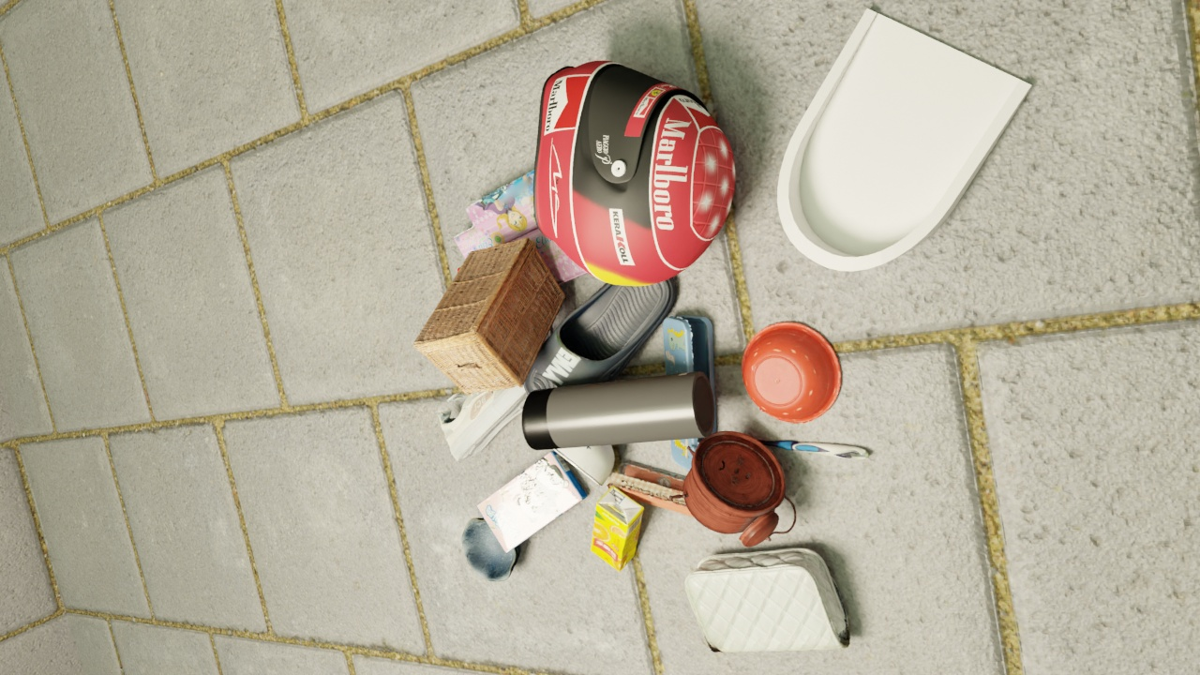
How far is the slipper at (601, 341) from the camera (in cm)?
115.8
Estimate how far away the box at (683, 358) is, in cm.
114.1
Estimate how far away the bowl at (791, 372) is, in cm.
106.2
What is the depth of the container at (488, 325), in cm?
116.1
